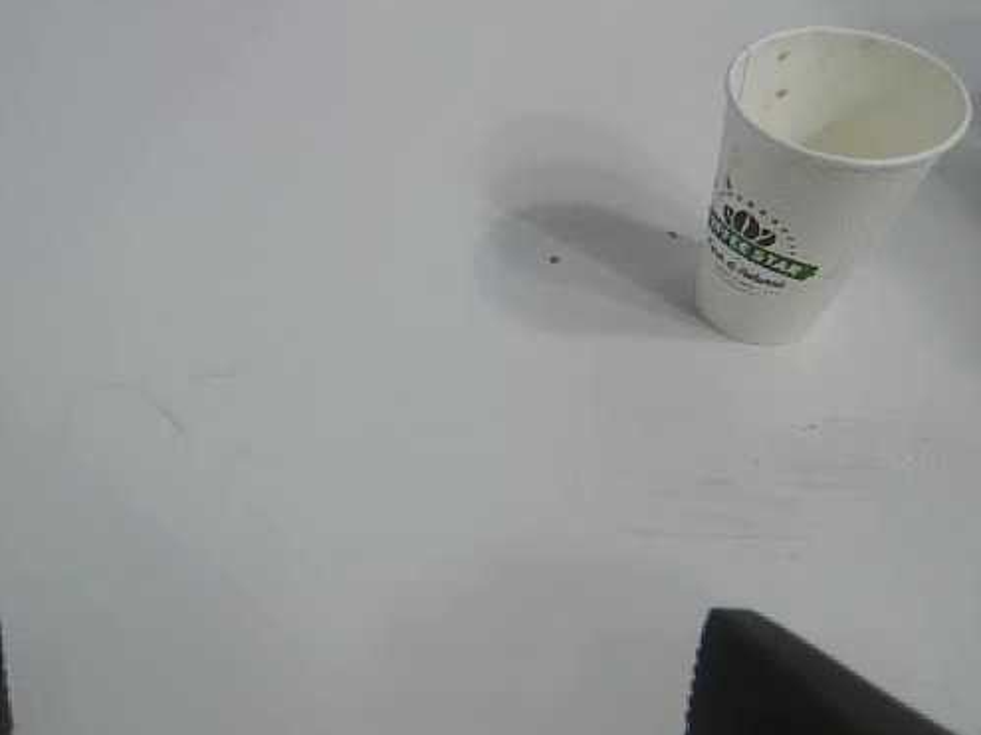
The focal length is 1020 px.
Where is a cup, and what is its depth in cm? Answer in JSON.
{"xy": [823, 183], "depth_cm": 37.6}
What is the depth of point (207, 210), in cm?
52.3
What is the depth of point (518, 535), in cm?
40.9
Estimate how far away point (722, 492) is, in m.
0.419
